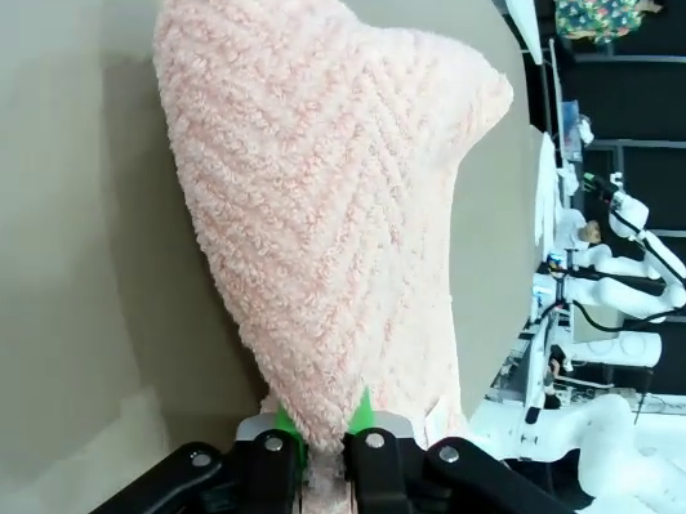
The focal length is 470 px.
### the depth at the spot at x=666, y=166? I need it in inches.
153.2

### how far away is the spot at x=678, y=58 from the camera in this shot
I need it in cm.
356.2

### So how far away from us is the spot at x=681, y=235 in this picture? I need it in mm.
3916

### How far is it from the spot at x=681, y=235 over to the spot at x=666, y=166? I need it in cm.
71.3

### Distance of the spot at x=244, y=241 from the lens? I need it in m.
0.113

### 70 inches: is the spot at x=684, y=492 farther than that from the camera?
no

